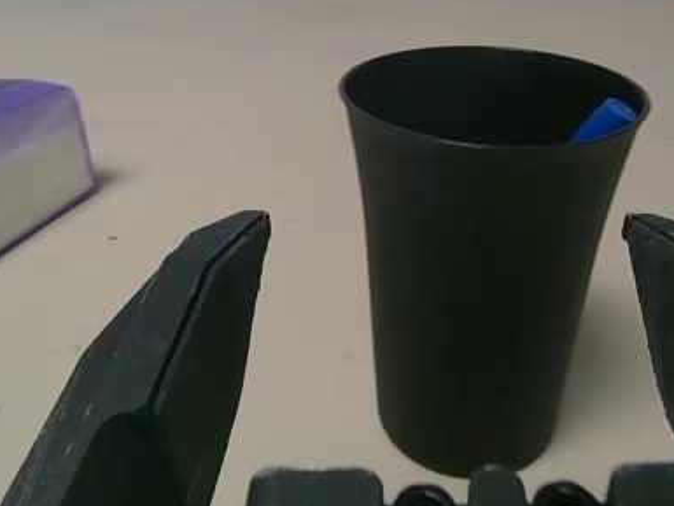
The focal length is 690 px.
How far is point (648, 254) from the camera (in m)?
0.12
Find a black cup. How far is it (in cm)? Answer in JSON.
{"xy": [489, 245], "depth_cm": 17.1}
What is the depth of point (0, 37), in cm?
68.4
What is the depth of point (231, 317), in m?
0.10
